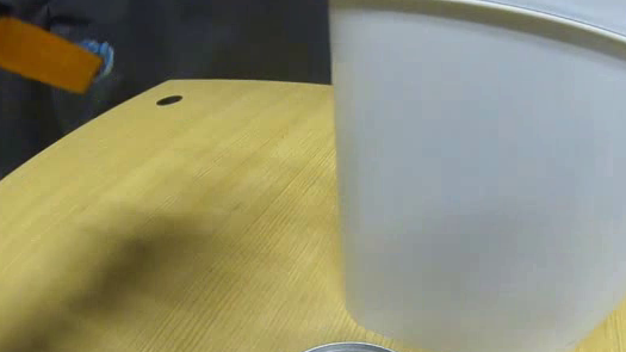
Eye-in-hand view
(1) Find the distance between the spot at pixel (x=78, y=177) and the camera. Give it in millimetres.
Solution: about 498 mm
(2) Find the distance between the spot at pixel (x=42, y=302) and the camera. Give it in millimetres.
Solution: about 286 mm
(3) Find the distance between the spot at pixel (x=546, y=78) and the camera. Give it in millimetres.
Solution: about 114 mm
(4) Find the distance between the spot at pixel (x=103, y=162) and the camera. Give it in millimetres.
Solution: about 528 mm
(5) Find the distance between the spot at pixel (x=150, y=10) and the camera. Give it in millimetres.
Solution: about 769 mm
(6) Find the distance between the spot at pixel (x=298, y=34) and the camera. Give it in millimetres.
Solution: about 684 mm
